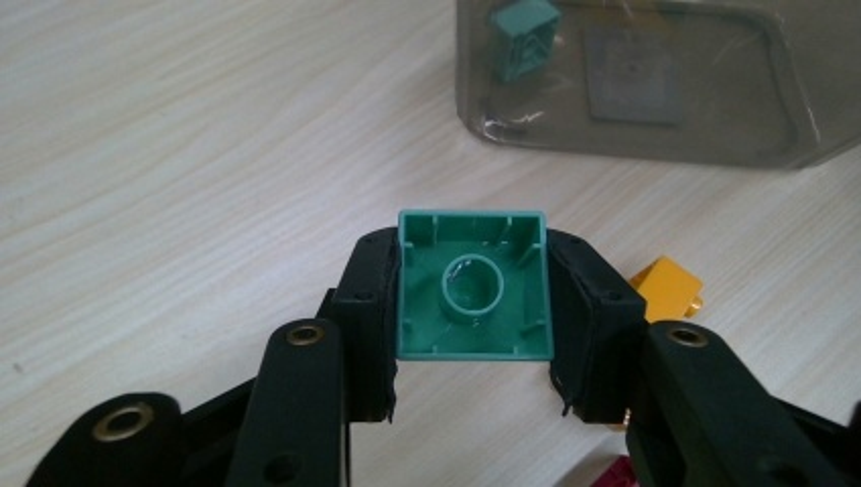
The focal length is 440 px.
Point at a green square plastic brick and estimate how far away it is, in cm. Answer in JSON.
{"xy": [474, 293], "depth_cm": 10.1}
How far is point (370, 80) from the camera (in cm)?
25.3
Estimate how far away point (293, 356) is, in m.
0.067
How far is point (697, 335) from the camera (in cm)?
7.1
